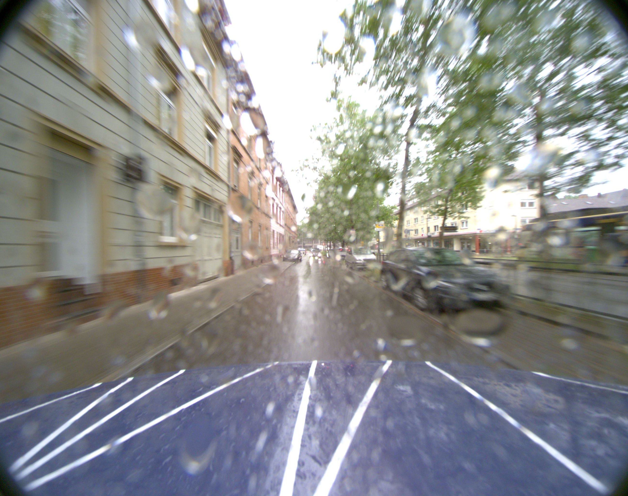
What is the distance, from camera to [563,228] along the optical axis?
1324 centimetres

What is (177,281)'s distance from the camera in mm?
7051

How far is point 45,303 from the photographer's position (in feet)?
11.9

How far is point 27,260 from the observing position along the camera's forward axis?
135 inches

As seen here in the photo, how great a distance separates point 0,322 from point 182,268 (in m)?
4.33

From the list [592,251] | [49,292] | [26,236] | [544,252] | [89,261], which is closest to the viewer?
[26,236]

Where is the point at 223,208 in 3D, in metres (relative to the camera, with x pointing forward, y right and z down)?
(11.03, -4.60, -2.10)

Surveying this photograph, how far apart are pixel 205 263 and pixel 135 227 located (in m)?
4.17

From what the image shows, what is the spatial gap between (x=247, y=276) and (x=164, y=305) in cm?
645

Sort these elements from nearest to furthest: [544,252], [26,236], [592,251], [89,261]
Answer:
[26,236] → [89,261] → [592,251] → [544,252]

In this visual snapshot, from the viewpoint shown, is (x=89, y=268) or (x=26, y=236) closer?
(x=26, y=236)

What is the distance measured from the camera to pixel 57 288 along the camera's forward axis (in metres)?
4.34

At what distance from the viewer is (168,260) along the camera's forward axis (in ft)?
22.0

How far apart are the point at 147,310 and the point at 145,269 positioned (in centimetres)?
108

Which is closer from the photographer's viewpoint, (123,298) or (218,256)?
(123,298)

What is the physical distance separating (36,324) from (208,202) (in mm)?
6831

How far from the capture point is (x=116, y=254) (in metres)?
4.96

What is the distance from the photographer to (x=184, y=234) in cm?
758

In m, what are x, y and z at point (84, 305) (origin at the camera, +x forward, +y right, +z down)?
(4.51, -4.72, 1.13)

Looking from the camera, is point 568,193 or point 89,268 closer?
point 89,268

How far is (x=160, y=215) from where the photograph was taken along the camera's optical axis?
672 centimetres

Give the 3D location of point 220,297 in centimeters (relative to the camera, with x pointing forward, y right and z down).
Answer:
(739, -317, 157)

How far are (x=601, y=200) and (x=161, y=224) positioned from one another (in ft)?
229
